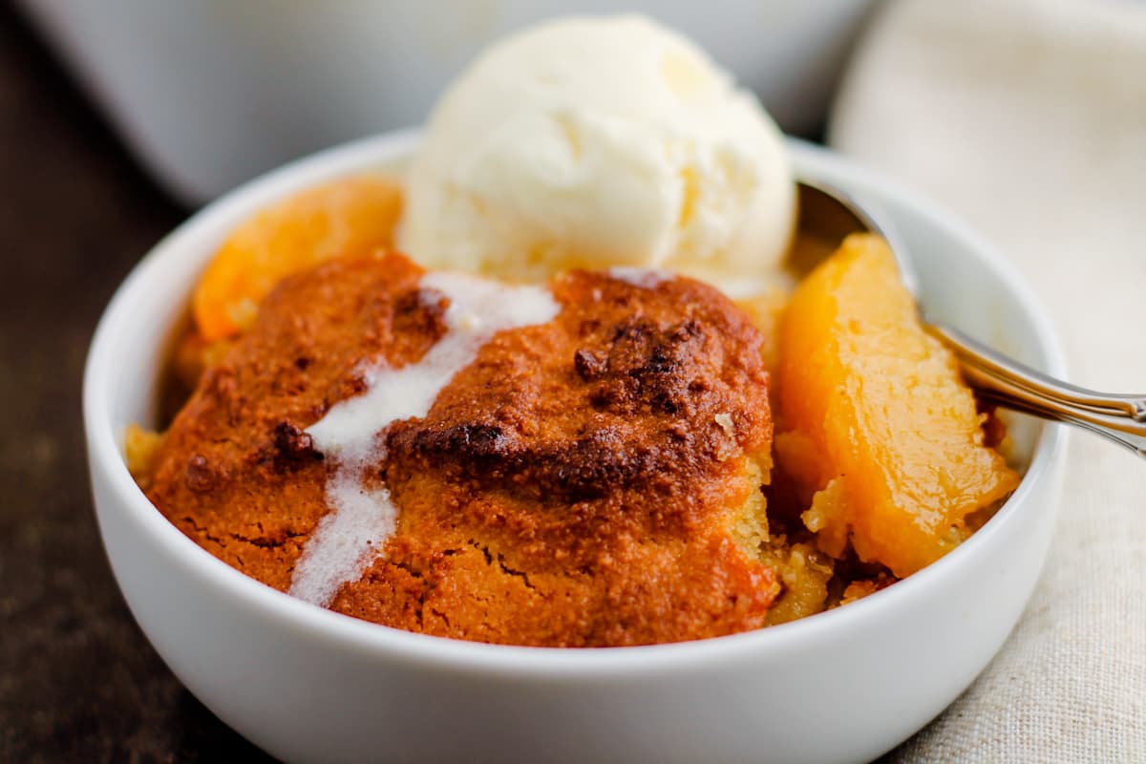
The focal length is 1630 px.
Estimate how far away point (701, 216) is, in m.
0.25
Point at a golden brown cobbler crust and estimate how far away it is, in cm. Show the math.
Position in the image: (502, 460)
Endpoints: (172, 429), (758, 483)
Apparent span = √((758 - 172)² + (483 - 429)²) = 588 px
Physical span ≈ 7.4 cm
Depth = focal length × physical span / apparent span = 1630 × 7.4 / 588 = 20.5 cm
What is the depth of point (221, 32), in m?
0.30
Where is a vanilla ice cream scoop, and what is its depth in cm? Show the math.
Position in the image: (600, 160)
Endpoints: (417, 157), (785, 160)
Apparent span = √((785 - 417)² + (160 - 157)²) = 368 px
Physical span ≈ 5.6 cm
Depth = focal length × physical span / apparent span = 1630 × 5.6 / 368 = 24.8 cm
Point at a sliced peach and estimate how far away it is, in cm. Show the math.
Position in the image: (879, 417)
Endpoints: (829, 259), (924, 563)
Apparent span = √((924 - 829)² + (563 - 259)²) = 318 px
Physical span ≈ 4.1 cm
Depth = focal length × physical span / apparent span = 1630 × 4.1 / 318 = 21.0 cm
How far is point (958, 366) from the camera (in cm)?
22.6
